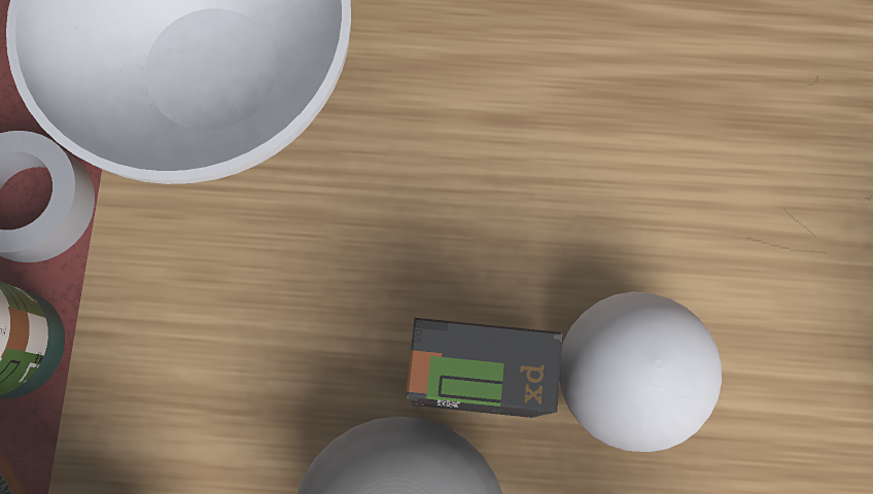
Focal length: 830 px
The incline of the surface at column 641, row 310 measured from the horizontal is 43 degrees.
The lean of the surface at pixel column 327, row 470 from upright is 37 degrees.
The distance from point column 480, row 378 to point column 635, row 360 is 5.5 centimetres.
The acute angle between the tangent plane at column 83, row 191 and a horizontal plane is 90 degrees.
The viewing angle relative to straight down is 13 degrees.
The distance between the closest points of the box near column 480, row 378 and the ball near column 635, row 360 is 0.6 centimetres.
